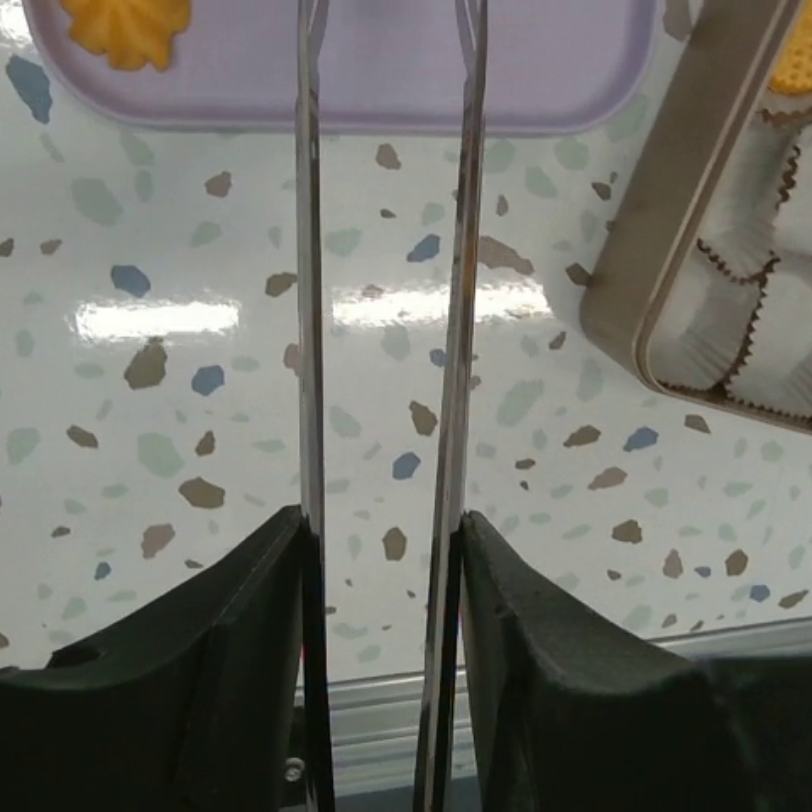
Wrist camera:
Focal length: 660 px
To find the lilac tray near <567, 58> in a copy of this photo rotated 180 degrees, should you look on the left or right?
Left.
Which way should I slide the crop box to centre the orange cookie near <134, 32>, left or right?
Left.
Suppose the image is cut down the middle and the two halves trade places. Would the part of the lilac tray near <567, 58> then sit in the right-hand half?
No.
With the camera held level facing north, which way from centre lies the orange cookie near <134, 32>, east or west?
West.
